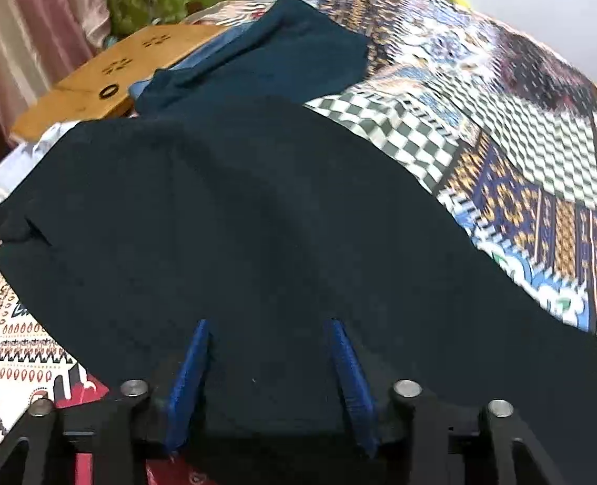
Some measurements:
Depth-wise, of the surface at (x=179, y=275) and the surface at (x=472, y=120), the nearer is the surface at (x=179, y=275).
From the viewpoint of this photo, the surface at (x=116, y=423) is 0.056 m away.
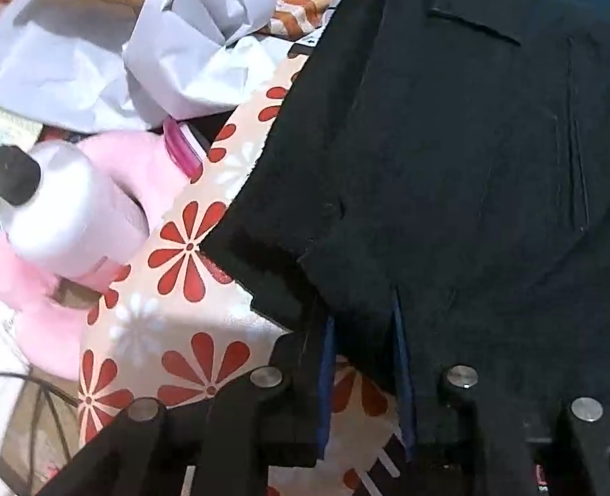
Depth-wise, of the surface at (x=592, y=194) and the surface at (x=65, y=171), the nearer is the surface at (x=592, y=194).
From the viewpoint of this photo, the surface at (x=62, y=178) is 0.179 m away.
